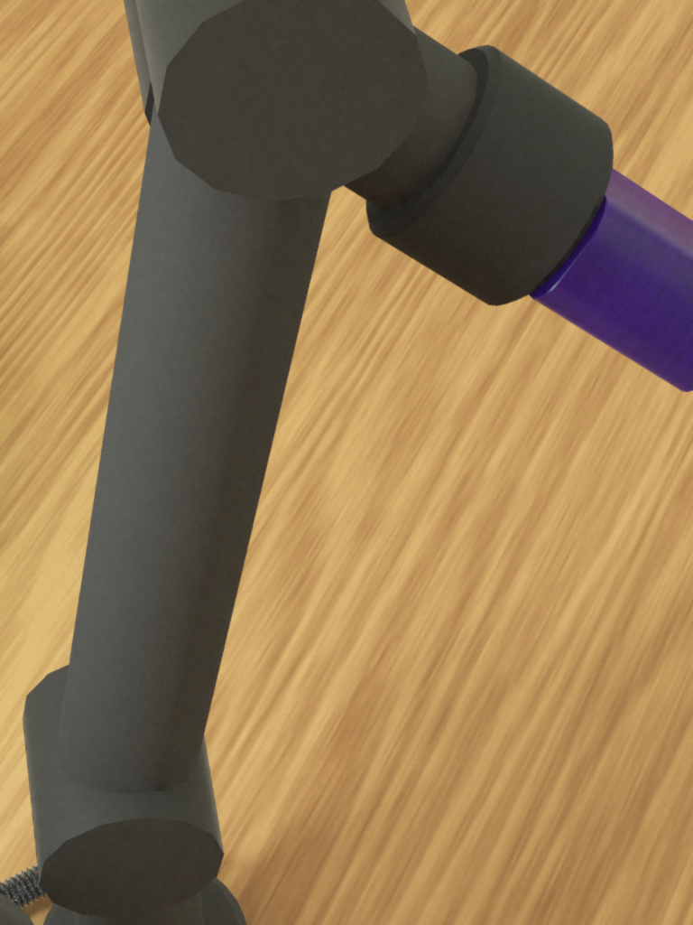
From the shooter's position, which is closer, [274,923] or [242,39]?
[242,39]

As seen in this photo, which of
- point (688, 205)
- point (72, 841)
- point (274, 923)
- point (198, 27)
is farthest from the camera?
point (688, 205)

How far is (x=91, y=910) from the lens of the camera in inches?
33.08

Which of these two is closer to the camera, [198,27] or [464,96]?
[198,27]

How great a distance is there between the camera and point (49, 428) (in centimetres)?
118.2

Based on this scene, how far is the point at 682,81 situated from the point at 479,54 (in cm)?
71.5

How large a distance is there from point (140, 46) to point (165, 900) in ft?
1.154

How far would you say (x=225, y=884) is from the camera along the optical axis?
999 mm

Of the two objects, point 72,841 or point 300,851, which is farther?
point 300,851

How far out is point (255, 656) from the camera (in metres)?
1.083

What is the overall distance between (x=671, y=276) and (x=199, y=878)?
30.7 cm

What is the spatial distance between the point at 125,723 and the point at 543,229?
0.773 feet

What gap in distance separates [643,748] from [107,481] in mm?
431

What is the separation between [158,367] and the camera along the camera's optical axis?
25.57 inches

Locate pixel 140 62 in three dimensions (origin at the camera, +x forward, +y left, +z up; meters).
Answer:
(0.648, 0.061, 0.118)

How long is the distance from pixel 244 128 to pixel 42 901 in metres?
0.529

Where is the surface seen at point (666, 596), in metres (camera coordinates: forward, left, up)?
(1.108, -0.162, -0.068)

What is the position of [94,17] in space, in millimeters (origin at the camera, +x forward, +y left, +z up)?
(1415, 163, 288)

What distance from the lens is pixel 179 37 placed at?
54.2 centimetres

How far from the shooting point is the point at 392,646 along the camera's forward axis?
1088 millimetres

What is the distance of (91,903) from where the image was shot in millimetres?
836

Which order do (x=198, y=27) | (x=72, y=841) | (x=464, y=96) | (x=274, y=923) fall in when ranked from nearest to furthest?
(x=198, y=27), (x=464, y=96), (x=72, y=841), (x=274, y=923)

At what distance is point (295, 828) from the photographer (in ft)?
3.343
